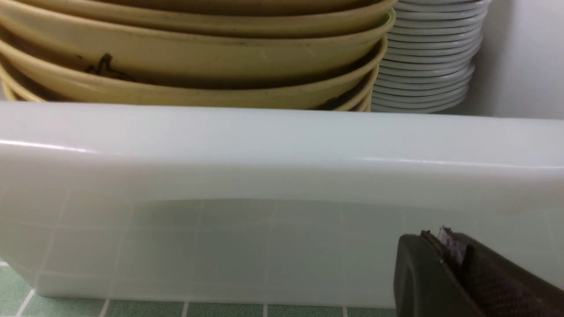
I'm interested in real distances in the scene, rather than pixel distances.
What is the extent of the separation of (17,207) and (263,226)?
10.0cm

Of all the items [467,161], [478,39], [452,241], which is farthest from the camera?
[478,39]

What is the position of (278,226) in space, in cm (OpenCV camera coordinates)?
(-0.2, 2.7, 17.0)

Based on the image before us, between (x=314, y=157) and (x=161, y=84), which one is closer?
(x=314, y=157)

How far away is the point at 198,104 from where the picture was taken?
157 millimetres

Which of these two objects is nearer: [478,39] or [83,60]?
[83,60]

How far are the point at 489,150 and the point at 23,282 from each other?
27.4cm

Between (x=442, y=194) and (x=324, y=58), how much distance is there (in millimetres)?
74

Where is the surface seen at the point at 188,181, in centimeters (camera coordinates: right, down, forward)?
(-3.2, 0.6, 13.5)

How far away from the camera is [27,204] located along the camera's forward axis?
160 mm

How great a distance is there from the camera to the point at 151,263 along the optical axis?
202 millimetres

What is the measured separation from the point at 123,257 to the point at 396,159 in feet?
0.465

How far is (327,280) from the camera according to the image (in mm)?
213

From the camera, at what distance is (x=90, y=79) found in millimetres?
153

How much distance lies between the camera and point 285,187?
134 mm

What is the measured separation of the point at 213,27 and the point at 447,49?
25.2cm

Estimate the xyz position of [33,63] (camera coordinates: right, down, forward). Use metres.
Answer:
(-0.099, -0.039, 0.158)

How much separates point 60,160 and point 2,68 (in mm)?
77

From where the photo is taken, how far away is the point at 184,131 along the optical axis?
0.137m

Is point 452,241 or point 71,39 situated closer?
point 452,241

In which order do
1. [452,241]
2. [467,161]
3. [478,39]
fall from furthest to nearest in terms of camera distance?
[478,39] > [467,161] > [452,241]

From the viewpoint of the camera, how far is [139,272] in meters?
0.211

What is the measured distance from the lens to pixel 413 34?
1.059 ft
